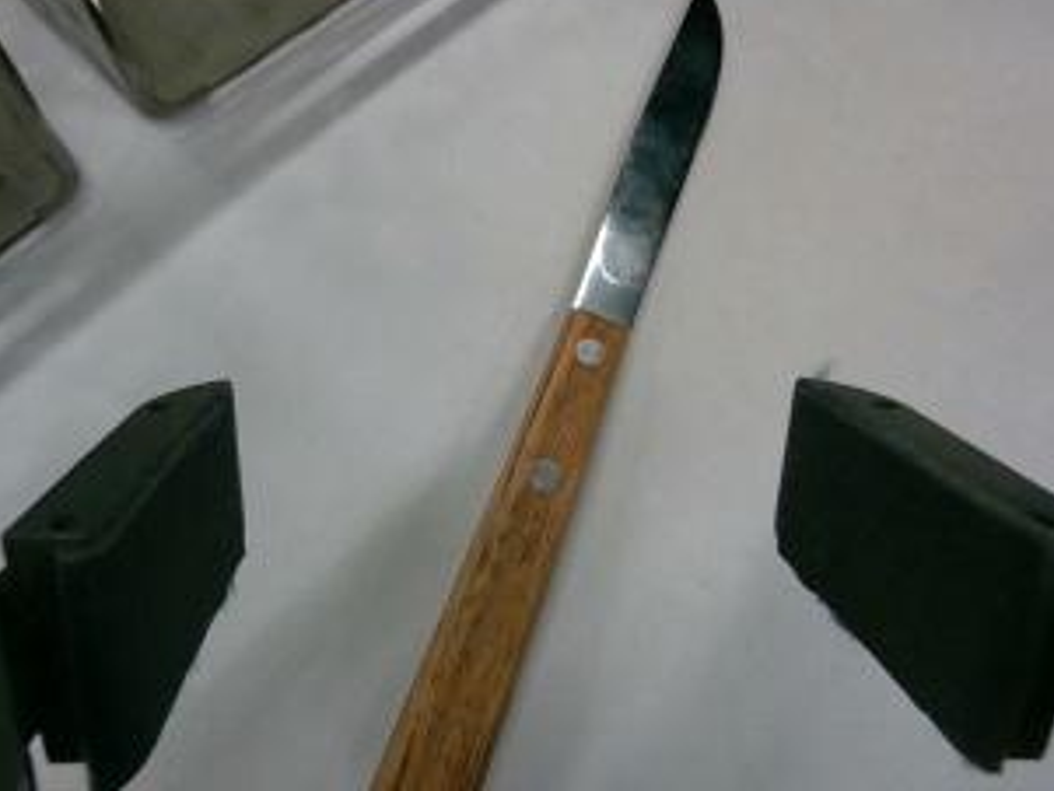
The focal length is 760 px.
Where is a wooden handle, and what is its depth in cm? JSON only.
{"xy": [439, 750], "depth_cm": 12.2}
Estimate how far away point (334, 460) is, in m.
0.150
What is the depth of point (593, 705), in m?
0.135
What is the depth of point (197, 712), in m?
0.132
